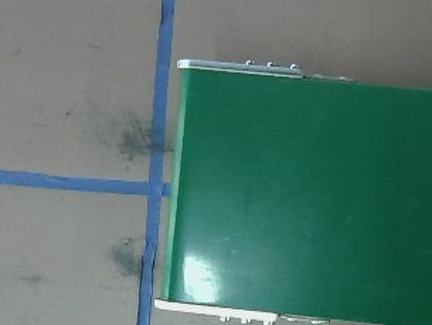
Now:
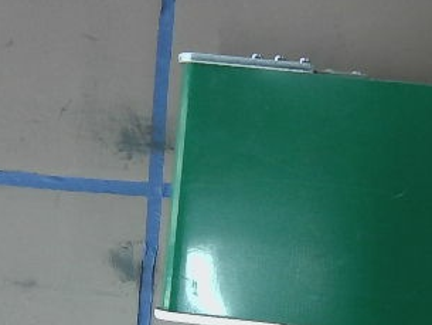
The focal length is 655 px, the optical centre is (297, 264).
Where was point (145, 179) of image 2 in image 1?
[145, 179]
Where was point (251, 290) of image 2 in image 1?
[246, 281]
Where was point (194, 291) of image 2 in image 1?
[192, 282]
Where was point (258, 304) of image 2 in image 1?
[252, 294]
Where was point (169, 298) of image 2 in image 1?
[168, 289]
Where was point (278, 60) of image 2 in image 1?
[270, 66]
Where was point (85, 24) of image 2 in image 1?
[89, 34]
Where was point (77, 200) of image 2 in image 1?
[81, 199]
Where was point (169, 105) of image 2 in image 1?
[168, 109]
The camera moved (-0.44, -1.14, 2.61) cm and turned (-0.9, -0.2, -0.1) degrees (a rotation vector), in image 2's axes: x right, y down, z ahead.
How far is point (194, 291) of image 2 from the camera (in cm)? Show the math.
Match in image 1: (192, 282)
Lens distortion: small
With the camera's turn undone = (192, 282) rotated by (0.9, 0.2, 0.1) degrees = (194, 272)
Parallax in y = 272 - 291 = -19 px
Pixels from centre = 272 - 264 = 8 px
Depth = (focal length × move down - pixels from centre × move ahead) / parallax = (655 × (-1.14) - 8 × 2.61) / (-19) = (-746.7 - 20.88) / (-19) = -767.58 / (-19) = 40.4 cm
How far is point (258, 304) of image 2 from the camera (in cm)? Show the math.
Match in image 1: (252, 294)
Lens distortion: small
With the camera's turn undone = (252, 294) rotated by (0.9, 0.2, 0.1) degrees = (254, 284)
Parallax in y = 284 - 304 = -20 px
Pixels from centre = 284 - 264 = 20 px
Depth = (focal length × move down - pixels from centre × move ahead) / parallax = (655 × (-1.14) - 20 × 2.61) / (-20) = (-746.7 - 52.2) / (-20) = -798.9 / (-20) = 39.9 cm
